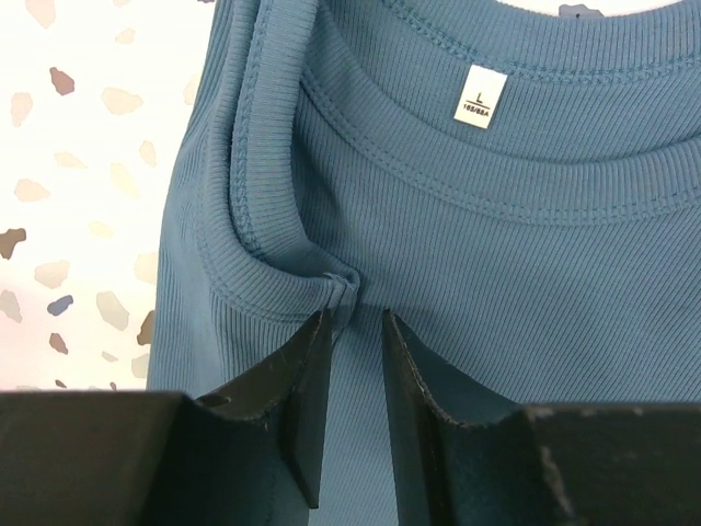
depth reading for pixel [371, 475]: 178 mm
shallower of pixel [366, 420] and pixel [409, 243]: pixel [409, 243]
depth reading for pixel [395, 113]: 139 mm
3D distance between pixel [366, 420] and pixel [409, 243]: 74 mm
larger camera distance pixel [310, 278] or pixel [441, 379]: pixel [310, 278]
